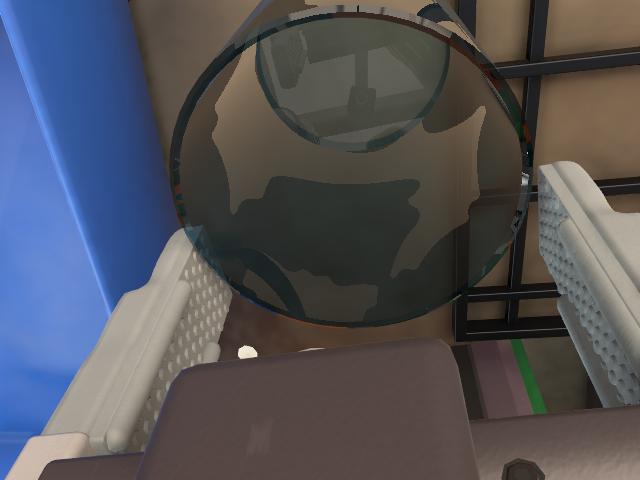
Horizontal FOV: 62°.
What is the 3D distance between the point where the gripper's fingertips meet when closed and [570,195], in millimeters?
56

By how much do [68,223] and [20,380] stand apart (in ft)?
0.49

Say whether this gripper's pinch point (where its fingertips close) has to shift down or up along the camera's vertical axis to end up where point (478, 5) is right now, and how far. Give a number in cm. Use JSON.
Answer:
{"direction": "up", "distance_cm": 9.9}

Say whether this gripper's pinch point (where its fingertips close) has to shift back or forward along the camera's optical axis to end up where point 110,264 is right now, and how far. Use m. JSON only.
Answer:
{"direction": "forward", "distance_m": 0.053}

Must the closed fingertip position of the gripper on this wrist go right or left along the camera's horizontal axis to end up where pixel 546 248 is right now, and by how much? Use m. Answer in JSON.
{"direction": "right", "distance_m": 0.047}

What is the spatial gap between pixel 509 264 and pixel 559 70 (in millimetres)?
111

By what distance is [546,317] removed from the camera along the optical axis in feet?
1.04

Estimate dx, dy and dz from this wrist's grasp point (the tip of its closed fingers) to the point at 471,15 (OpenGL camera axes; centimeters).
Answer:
(4.7, 9.1, -6.0)

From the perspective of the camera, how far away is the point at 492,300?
30.2 centimetres

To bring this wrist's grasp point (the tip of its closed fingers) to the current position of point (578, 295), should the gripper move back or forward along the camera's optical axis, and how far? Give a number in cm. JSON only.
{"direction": "back", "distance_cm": 3.5}

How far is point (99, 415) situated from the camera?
0.335ft

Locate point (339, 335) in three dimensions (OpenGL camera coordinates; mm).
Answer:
(12, -61, -339)

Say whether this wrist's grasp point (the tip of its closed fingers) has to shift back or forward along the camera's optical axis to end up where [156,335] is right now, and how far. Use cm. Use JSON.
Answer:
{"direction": "back", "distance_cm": 3.8}

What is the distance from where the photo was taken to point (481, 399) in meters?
0.69

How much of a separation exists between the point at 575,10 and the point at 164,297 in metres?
0.21

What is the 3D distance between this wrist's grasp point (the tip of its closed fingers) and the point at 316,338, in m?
0.20

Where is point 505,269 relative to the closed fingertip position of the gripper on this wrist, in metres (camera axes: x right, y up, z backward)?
(0.091, -0.018, -0.145)

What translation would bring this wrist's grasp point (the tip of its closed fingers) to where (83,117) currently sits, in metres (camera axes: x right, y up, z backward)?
(-0.100, 0.043, -0.033)

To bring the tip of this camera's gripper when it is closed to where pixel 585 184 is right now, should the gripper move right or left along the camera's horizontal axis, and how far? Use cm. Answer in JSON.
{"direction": "right", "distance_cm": 4.9}

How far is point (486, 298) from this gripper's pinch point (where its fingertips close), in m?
0.17
